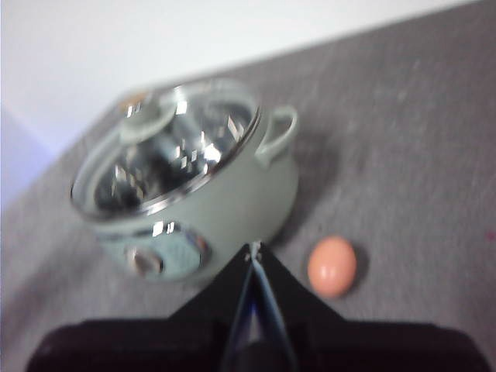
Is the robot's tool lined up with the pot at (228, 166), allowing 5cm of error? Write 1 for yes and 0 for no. 1
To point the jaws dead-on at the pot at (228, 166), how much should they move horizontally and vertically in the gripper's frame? left 2.3cm, down 2.7cm
